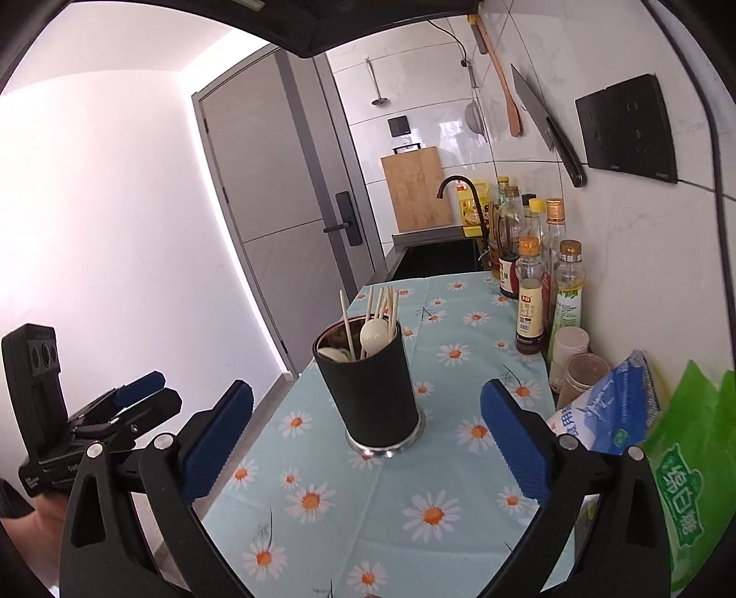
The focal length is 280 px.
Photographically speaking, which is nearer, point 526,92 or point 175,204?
point 526,92

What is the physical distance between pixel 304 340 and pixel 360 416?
1604 mm

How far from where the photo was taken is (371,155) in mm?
1172

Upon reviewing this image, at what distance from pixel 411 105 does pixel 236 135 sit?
0.995 m

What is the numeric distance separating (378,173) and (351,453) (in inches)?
46.45

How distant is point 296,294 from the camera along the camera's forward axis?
67.24 inches

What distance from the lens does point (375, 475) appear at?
32.1 cm

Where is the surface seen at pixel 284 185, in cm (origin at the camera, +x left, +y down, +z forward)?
(43.4, -64.9, 138.4)

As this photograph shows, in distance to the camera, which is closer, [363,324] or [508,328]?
[363,324]

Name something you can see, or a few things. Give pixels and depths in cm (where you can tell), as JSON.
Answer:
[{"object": "holder", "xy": [368, 391], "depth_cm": 30.3}, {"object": "green packet", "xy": [685, 474]}, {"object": "sauce bottles", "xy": [528, 294], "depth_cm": 39.5}]

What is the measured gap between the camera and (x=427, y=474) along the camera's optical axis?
30.1 cm

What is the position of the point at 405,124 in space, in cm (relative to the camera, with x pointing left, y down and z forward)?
(-17.9, -79.5, 104.9)

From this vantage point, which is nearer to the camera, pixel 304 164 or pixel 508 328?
pixel 508 328

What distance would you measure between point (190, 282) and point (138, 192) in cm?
61.3

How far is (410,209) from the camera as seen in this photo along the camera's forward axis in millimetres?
1225

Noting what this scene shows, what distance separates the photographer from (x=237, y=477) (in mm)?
351

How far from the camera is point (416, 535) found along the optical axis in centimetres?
22.9

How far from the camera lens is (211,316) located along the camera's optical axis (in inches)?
59.84
